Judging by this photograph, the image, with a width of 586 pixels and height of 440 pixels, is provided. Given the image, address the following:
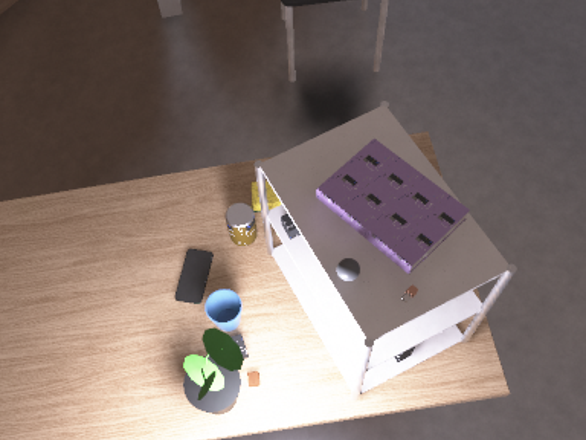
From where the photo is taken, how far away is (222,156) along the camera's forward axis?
9.099 feet

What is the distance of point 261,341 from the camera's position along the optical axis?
1561 mm

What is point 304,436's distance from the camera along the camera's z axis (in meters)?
2.191

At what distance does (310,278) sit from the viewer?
4.636 ft

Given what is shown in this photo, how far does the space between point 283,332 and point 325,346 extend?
111 mm

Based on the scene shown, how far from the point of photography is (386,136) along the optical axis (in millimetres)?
1346

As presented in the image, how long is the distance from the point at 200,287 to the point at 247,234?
0.603ft

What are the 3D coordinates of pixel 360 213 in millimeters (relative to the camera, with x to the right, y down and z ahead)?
(127, -12, 1221)

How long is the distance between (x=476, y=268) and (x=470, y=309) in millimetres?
202

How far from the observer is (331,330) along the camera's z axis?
156.1 cm

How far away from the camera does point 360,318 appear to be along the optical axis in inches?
45.47

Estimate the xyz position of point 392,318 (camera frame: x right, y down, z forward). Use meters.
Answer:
(0.179, 0.177, 1.153)

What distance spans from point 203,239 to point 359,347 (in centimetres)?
57.2

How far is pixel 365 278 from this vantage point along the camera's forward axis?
1193mm

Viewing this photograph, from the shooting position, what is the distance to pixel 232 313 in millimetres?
1594

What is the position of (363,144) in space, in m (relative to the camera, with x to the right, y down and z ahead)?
(0.144, -0.153, 1.338)
